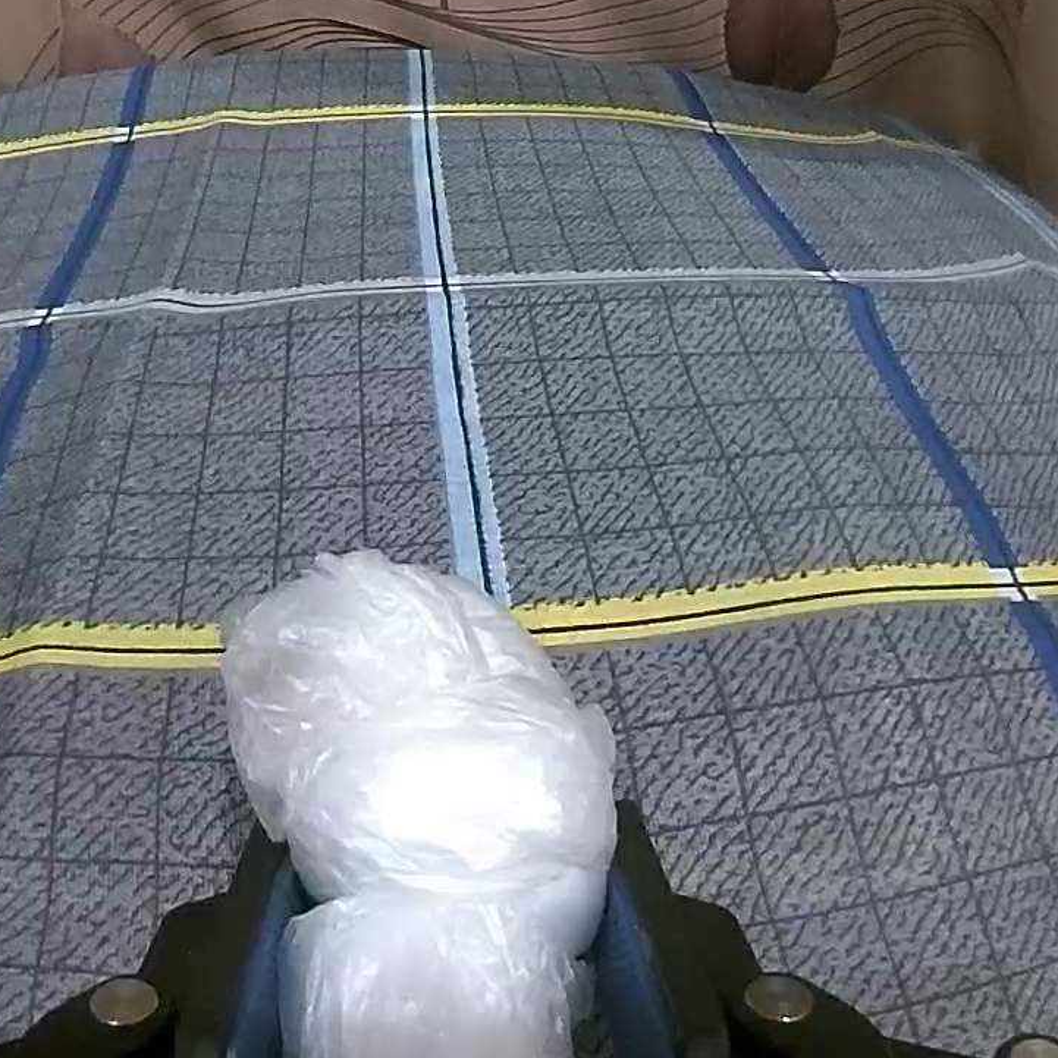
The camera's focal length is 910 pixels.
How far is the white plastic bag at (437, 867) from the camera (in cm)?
9.9
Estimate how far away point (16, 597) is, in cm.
15.6
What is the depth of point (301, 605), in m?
0.111
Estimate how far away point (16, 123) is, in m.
0.279
